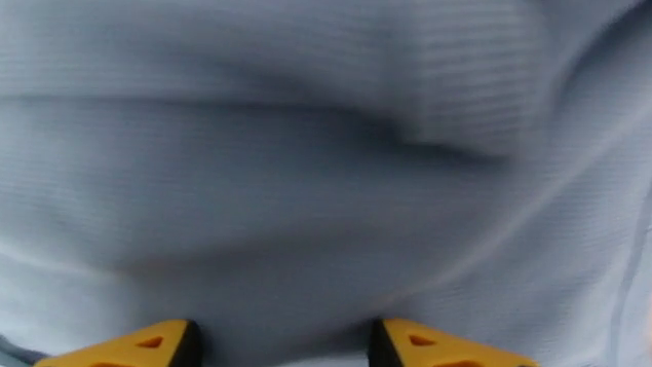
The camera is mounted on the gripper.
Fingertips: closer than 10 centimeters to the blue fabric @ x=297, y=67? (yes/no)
Yes.
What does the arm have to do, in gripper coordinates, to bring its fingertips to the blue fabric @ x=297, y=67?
Left by 0.2 centimeters / up by 5.9 centimeters / forward by 1.6 centimeters.
